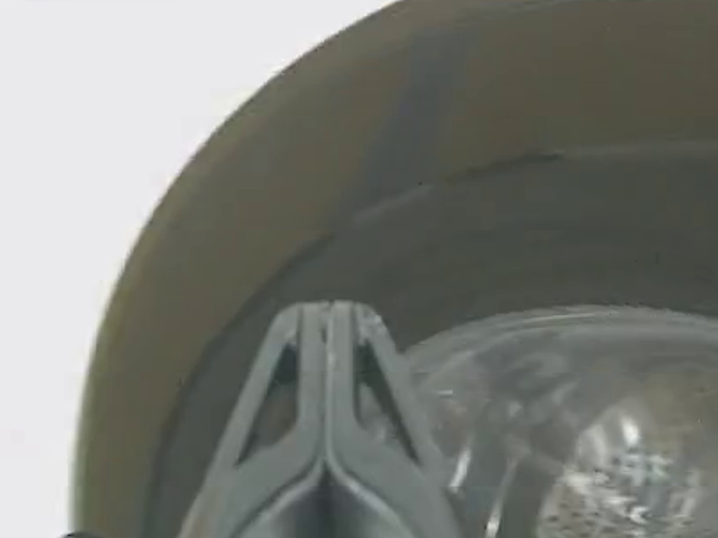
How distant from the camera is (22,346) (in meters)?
0.375

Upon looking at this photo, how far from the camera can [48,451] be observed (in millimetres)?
382

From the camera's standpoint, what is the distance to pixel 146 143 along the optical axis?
35.4 centimetres

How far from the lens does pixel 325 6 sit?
0.342 metres

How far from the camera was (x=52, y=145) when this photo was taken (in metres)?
0.358

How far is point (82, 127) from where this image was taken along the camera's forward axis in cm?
35.5

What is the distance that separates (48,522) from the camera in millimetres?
388
